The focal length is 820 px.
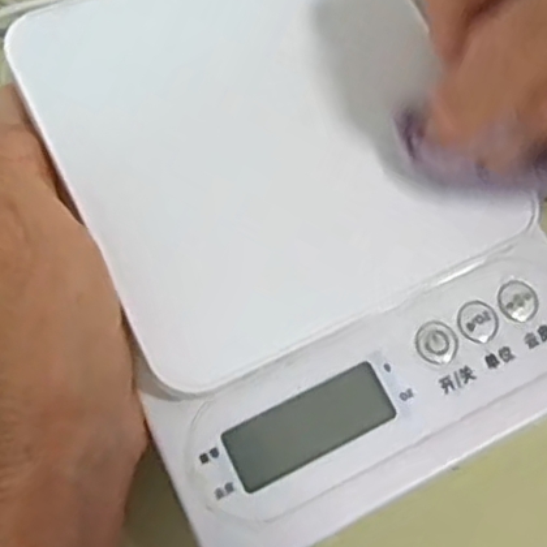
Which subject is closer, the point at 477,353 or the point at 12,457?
the point at 12,457

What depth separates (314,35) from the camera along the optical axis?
0.827 ft

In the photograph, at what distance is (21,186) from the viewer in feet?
0.702

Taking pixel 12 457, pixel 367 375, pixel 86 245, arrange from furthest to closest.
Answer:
pixel 367 375 → pixel 86 245 → pixel 12 457

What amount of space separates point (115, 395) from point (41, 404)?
1.9 centimetres

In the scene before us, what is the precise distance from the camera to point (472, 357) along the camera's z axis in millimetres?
239

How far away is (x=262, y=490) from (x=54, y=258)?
0.083 metres

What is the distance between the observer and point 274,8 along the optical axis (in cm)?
25.3

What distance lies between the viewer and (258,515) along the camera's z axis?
0.719 ft

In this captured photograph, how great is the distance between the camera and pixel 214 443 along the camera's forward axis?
8.78 inches

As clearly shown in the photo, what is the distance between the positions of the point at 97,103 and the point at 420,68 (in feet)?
0.321

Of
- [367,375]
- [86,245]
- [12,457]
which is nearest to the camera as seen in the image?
[12,457]

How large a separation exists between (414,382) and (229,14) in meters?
0.125

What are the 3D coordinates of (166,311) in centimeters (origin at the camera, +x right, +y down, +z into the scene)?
(-2.8, 1.0, 21.6)

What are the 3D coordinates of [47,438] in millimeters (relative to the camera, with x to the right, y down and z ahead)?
(-52, 38, 190)

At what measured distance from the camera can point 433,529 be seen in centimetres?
24.7

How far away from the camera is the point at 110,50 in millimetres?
239

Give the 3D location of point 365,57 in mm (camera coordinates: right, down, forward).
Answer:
(29, -67, 251)

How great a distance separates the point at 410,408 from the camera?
0.233 metres

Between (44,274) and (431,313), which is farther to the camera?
(431,313)

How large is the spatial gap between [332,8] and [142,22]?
6.0 cm

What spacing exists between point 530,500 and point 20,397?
153 millimetres
